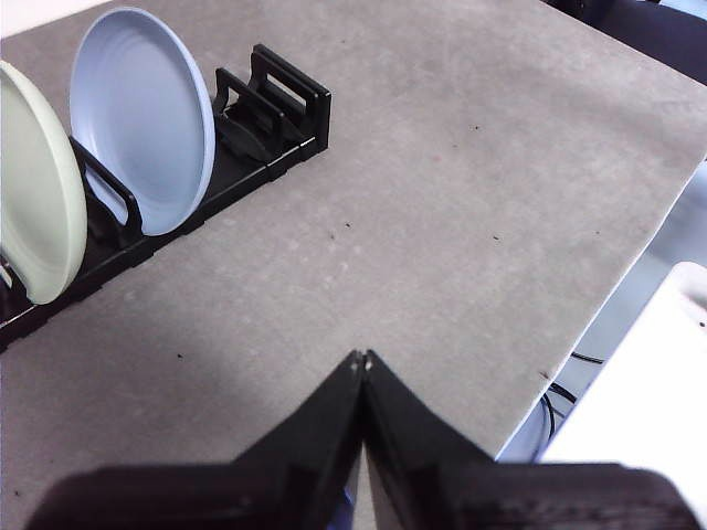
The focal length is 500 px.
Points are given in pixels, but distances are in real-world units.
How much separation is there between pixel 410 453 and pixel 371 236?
45.7 cm

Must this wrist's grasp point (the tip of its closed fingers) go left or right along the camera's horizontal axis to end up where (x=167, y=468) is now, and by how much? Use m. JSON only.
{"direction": "left", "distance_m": 0.022}

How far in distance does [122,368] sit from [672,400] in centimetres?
49.3

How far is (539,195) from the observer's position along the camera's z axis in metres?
0.599

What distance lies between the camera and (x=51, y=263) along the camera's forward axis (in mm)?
421

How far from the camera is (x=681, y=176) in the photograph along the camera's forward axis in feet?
2.135

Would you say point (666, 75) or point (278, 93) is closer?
point (278, 93)

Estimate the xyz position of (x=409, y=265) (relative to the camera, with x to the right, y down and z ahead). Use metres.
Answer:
(0.049, 0.000, 0.518)

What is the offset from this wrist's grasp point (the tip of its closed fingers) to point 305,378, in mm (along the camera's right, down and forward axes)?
(-49, 71, 302)

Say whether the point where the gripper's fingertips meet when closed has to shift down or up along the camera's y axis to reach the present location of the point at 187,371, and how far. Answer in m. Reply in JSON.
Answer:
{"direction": "down", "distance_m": 0.063}

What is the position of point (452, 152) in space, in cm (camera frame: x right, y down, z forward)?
(11.3, -14.1, 62.6)

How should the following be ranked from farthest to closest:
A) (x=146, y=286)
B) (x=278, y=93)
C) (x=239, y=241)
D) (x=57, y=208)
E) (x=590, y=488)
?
(x=278, y=93), (x=239, y=241), (x=146, y=286), (x=57, y=208), (x=590, y=488)

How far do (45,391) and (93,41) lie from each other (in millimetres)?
314

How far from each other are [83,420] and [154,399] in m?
0.053

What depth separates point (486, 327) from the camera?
19.18 inches

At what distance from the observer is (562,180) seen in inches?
24.40

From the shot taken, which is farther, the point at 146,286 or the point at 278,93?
the point at 278,93

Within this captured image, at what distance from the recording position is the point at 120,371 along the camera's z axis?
0.422 metres

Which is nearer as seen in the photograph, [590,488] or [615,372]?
[590,488]

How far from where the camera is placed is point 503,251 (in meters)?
0.543

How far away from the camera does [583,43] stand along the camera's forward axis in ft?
2.662

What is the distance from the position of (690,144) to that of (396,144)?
1.364 ft

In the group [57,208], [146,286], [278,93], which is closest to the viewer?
[57,208]

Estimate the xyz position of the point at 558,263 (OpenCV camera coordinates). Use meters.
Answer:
(0.212, -0.003, 0.543)

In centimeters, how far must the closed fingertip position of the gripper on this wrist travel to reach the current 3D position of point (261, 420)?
30.6

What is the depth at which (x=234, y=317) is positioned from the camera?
0.460 meters

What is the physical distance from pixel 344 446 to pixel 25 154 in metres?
0.428
